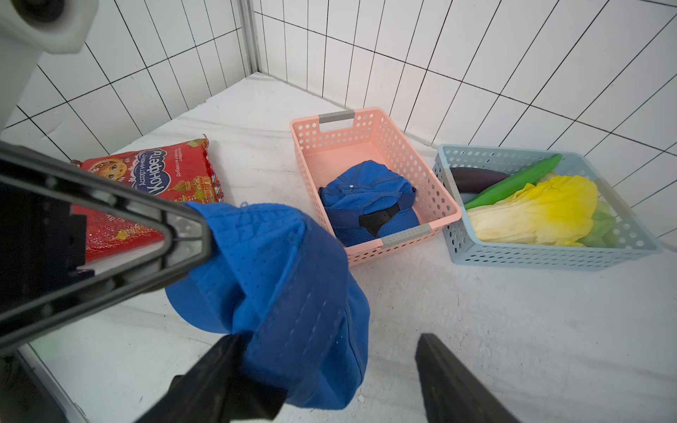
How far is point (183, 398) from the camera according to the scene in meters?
0.06

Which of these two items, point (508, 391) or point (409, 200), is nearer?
point (508, 391)

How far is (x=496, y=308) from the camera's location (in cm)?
36.8

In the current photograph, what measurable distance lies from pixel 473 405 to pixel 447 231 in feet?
1.32

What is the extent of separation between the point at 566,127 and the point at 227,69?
840 mm

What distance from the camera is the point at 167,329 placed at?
0.33 meters

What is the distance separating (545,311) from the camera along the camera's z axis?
1.210ft

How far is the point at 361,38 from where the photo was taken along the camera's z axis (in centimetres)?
56.5

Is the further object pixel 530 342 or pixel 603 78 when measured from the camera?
pixel 603 78

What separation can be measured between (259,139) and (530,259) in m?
0.57

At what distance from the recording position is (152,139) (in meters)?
0.54

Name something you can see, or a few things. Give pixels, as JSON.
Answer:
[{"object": "cap", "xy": [292, 275]}]

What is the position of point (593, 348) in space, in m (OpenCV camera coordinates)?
(0.383, 0.184, 0.341)

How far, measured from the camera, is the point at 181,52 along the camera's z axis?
57.6 cm

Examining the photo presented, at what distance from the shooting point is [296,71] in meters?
0.72

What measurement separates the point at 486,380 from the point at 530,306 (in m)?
0.14

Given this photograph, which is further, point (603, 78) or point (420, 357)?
point (603, 78)

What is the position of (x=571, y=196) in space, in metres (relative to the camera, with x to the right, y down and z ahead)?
(0.372, -0.022, 0.362)
